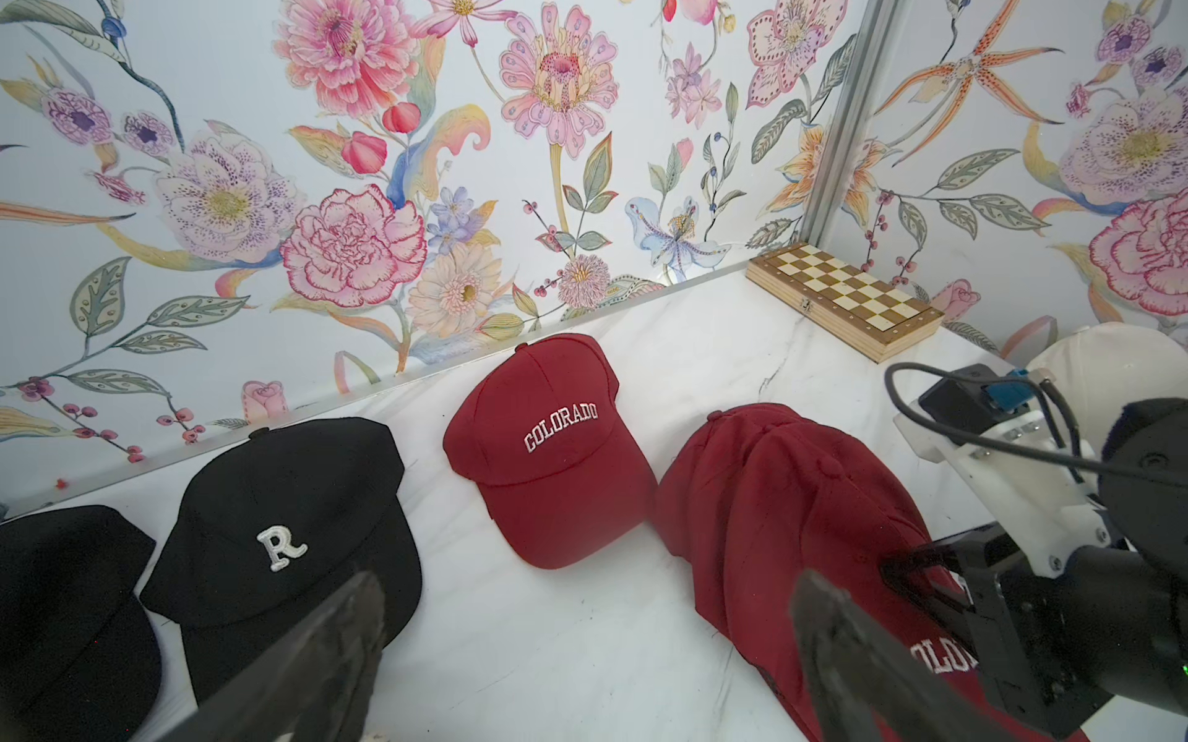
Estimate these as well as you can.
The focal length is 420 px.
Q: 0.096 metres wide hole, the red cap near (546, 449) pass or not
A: No
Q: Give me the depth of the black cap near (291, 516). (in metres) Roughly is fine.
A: Roughly 0.33 metres
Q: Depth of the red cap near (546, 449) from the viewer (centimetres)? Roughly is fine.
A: Roughly 38 centimetres
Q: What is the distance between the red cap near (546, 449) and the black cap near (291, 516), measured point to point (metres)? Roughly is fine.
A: Roughly 0.21 metres
